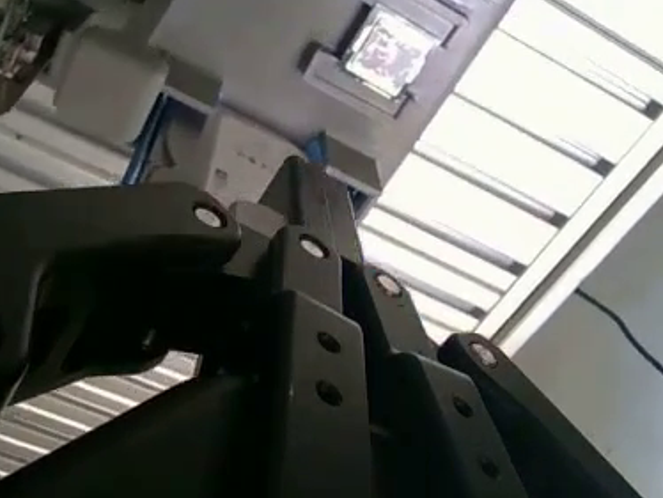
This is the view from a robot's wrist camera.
The point at (x=46, y=146) is at a depth of 0.375 m.
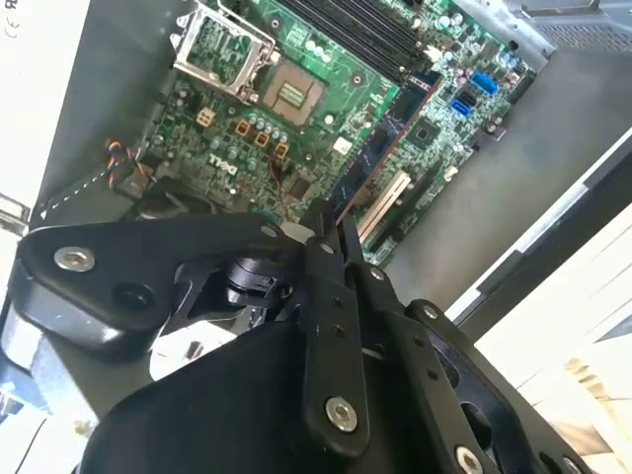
The point at (x=278, y=73) is at a depth of 0.308 m.
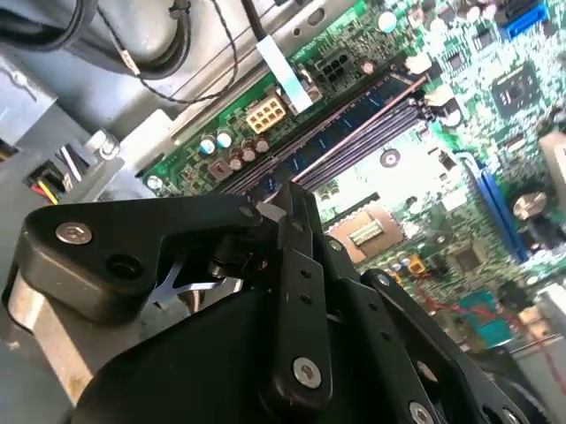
The point at (x=91, y=34) is at a depth of 0.171 m.
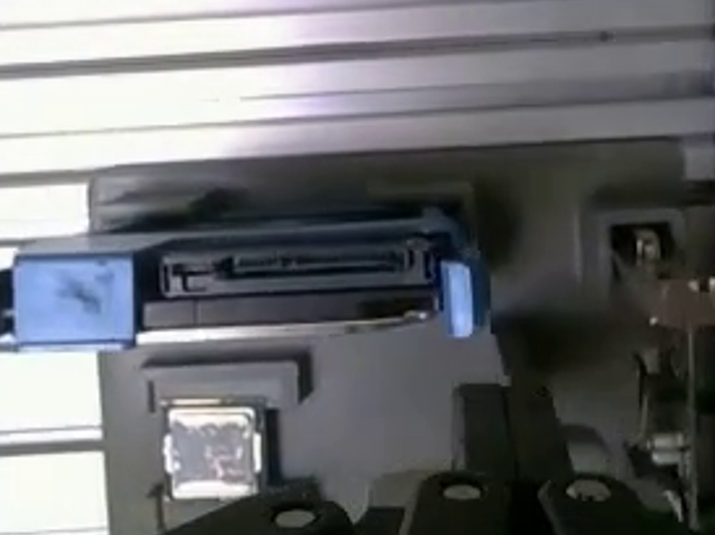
The point at (x=121, y=165) is at a depth of 0.381 m.
